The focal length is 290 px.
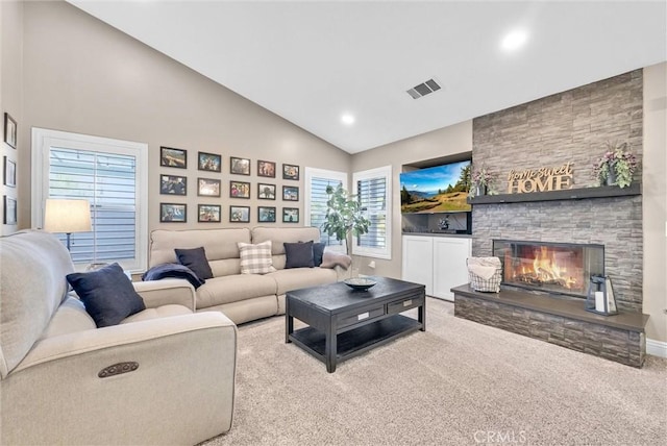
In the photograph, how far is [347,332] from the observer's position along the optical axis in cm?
275

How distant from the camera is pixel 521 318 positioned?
2963 mm

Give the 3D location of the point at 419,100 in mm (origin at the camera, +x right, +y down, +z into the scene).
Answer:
(1079, -1536, 3662)

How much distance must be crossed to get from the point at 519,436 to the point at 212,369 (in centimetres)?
168

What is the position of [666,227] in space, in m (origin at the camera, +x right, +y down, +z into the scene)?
(2.85, 0.04, 2.50)

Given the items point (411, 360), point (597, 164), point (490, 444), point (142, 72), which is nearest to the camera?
point (490, 444)

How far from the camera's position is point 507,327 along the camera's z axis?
3064 mm

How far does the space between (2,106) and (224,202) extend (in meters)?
2.29

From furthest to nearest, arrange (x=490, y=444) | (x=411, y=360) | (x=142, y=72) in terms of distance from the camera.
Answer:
(x=142, y=72) > (x=411, y=360) > (x=490, y=444)

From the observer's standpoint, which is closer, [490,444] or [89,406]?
[89,406]

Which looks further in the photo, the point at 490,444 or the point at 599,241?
the point at 599,241

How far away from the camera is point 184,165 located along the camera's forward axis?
3.90 metres

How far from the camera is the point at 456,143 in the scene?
4082mm

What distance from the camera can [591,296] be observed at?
8.95ft

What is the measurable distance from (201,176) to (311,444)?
355 centimetres

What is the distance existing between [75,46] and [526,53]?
4.61 meters

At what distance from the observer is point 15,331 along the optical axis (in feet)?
3.45

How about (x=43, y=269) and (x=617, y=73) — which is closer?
(x=43, y=269)

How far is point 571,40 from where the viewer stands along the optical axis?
247cm

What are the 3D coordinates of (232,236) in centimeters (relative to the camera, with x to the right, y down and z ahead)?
(-136, 18, 396)

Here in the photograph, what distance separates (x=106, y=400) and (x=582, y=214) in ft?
13.2

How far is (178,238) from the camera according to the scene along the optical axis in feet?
11.5

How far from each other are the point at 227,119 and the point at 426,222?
141 inches
